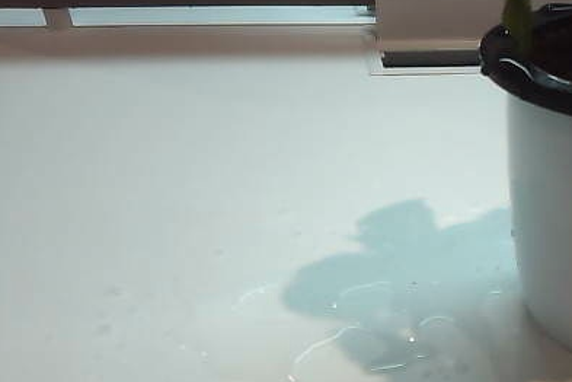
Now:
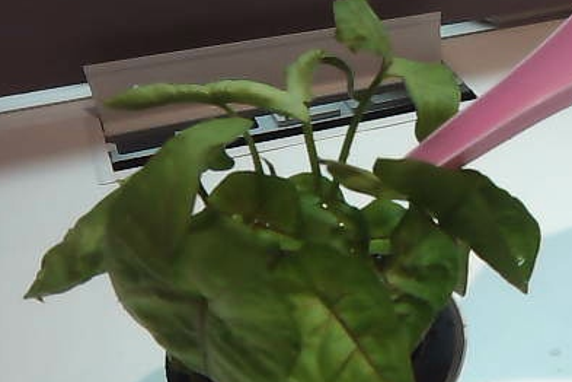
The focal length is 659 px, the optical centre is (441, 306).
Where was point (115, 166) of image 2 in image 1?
[385, 65]
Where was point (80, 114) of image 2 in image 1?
[359, 32]
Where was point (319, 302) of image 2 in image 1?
out of view
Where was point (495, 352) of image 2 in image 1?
out of view
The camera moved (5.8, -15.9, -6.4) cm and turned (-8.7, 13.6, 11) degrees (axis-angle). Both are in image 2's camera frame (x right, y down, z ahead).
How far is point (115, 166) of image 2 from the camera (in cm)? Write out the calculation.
Same point in image 1: (385, 65)
Lens distortion: small
With the camera's turn undone = (385, 65) rotated by (8.7, -13.6, -11) degrees = (148, -41)
Parallax in y = -41 − 166 = -207 px
Pixels from centre = -41 − 306 = -347 px
Depth = (focal length × move down − pixels from centre × move ahead) / parallax = (659 × (-15.9) − (-347) × (-6.4)) / (-207) = (-10478.1 − 2220.8) / (-207) = -12698.9 / (-207) = 61.3 cm
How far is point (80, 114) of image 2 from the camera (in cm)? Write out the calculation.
Same point in image 1: (359, 32)
Lens distortion: small
With the camera's turn undone = (359, 32) rotated by (8.7, -13.6, -11) degrees = (107, -79)
Parallax in y = -79 − 114 = -193 px
Pixels from centre = -79 − 306 = -385 px
Depth = (focal length × move down − pixels from centre × move ahead) / parallax = (659 × (-15.9) − (-385) × (-6.4)) / (-193) = (-10478.1 − 2464) / (-193) = -12942.1 / (-193) = 67.1 cm
